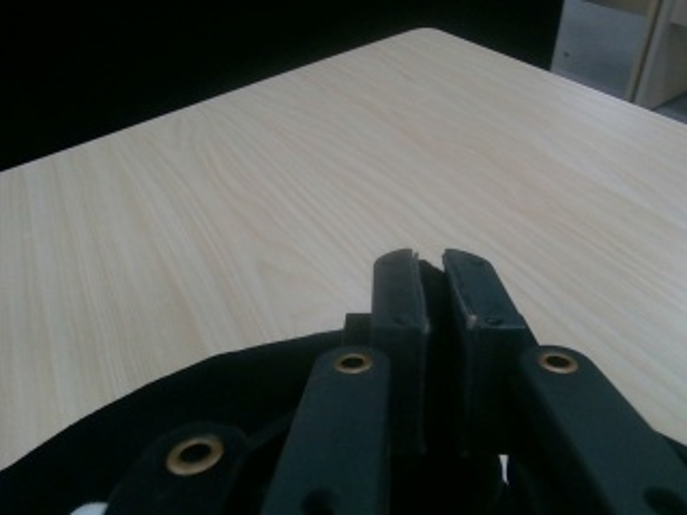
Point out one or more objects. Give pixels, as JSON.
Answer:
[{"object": "black cloth", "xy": [198, 415]}]

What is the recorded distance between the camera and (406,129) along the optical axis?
1.342ft

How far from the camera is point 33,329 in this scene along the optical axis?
31.4cm

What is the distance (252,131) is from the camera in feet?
1.465

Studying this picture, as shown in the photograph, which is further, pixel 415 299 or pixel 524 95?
pixel 524 95

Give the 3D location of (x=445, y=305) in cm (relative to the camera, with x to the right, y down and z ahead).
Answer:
(2.1, 1.0, 9.4)

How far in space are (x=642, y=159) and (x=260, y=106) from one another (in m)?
0.352

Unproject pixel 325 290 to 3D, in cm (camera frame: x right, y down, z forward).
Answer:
(-1.0, 2.1, 29.5)

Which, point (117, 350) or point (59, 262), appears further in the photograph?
point (59, 262)

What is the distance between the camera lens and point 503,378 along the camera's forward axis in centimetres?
7.9

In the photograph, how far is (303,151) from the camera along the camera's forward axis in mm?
410

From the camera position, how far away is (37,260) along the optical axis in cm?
36.2

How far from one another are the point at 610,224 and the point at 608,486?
0.291m

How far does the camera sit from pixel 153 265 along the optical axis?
33.7cm

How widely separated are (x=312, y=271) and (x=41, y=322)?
0.176 m

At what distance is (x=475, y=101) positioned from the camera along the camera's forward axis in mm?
426

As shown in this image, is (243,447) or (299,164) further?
(299,164)

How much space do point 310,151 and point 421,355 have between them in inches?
13.66
